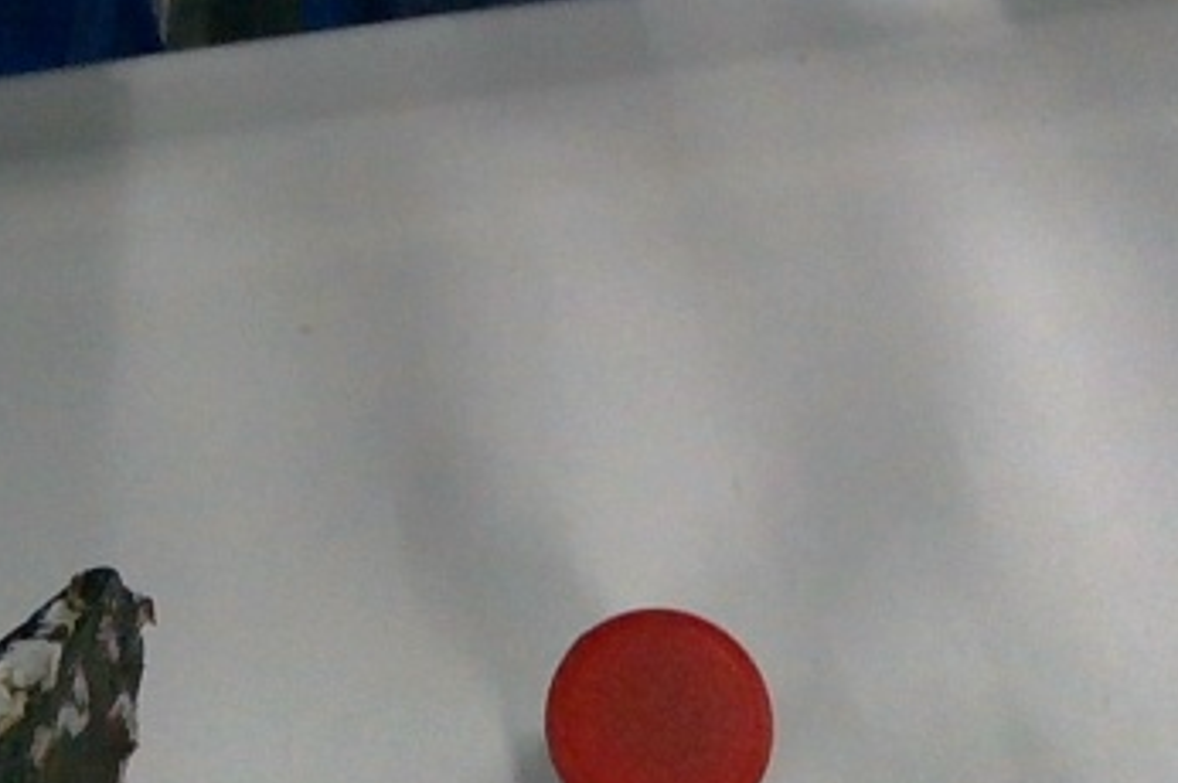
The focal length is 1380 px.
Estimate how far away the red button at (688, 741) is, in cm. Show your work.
True size ≈ 3.8 cm
Edges: (548, 758), (774, 731)
Size in the image = sqrt((774 - 548)^2 + (758 - 731)^2) = 228 px
Distance = focal length * true size / size in the image = 1380 * 3.8 / 228 = 23.0 cm
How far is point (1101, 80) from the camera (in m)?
0.399
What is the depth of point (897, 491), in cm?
32.9
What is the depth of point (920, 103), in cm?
39.6
